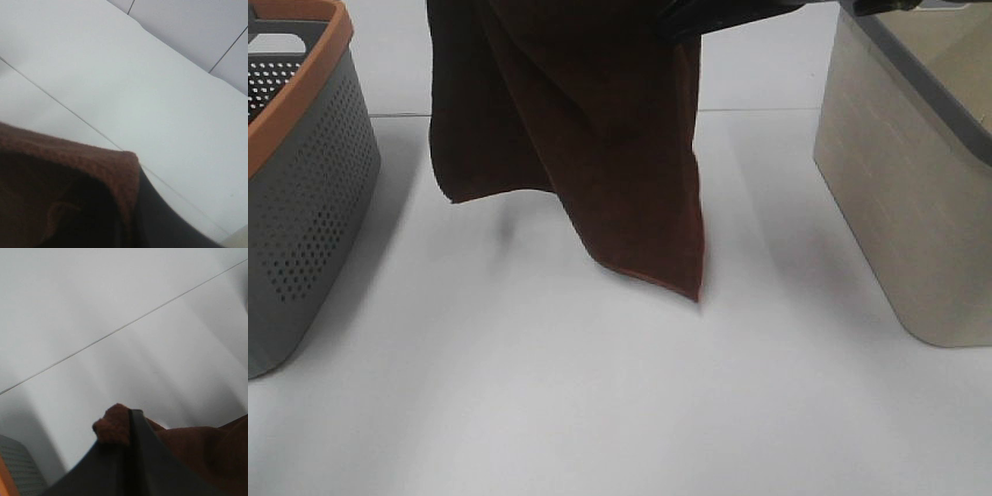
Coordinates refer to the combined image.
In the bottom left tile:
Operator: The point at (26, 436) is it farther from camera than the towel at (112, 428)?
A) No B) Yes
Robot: B
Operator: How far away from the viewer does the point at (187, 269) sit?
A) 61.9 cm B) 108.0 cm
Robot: A
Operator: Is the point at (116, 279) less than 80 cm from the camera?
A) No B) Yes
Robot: B
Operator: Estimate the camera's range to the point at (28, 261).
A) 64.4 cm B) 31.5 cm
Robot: A
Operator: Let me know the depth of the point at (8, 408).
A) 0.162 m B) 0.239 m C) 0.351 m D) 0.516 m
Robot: D
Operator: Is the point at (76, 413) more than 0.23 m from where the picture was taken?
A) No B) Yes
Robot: B
